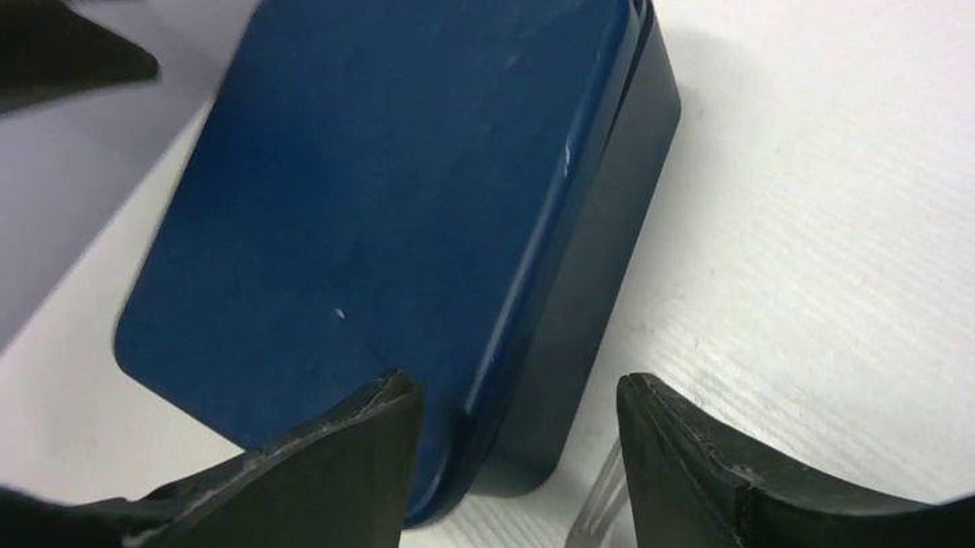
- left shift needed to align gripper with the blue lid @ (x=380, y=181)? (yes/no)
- Yes
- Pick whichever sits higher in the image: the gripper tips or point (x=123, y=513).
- The gripper tips
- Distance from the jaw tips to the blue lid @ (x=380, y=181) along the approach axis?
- 3.0 in
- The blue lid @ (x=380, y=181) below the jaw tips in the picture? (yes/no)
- No
